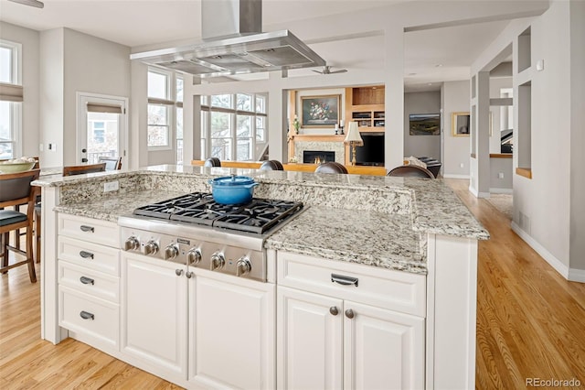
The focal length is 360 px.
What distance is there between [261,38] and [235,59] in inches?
19.6

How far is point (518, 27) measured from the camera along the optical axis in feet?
15.0

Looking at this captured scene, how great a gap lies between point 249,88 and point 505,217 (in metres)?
4.44

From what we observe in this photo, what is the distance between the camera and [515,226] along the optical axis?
473cm

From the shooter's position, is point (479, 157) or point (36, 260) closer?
point (36, 260)

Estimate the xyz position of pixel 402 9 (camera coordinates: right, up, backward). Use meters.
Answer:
(1.33, 2.23, -4.30)

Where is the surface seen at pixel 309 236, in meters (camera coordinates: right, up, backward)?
(0.07, -0.17, -1.47)

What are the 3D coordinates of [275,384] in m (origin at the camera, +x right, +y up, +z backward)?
(-0.07, -0.77, -1.46)

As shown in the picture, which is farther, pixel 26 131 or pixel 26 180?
pixel 26 131

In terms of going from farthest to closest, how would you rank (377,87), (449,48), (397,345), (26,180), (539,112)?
(377,87)
(449,48)
(539,112)
(26,180)
(397,345)

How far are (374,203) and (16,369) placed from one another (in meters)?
2.07

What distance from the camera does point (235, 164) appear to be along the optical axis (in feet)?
17.4

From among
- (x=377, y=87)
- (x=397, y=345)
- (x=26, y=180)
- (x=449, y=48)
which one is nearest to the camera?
(x=397, y=345)

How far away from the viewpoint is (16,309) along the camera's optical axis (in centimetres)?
248

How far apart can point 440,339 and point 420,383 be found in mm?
175

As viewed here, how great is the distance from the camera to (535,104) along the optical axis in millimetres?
4023

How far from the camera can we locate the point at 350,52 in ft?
21.9

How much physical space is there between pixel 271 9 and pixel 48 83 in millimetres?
3648

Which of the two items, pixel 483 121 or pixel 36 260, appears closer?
pixel 36 260

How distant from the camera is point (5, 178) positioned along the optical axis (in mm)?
2725

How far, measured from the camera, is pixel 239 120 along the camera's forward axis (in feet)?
32.8

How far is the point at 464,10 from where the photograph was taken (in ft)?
13.4

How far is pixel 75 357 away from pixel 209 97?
748 cm
